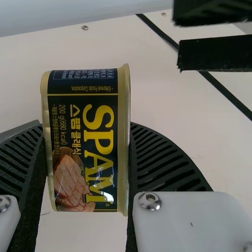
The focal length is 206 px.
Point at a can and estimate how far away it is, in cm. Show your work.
Position in the image: (86, 142)
Edge pixels: (85, 69), (85, 211)
Apparent span = 211 − 69 = 142 px
Physical span ≈ 8.1 cm
Distance from the camera = focal length × physical span ÷ apparent span = 206 × 8.1 ÷ 142 = 11.8 cm
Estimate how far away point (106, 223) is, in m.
0.24
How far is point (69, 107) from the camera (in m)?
0.11
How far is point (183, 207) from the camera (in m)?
0.06
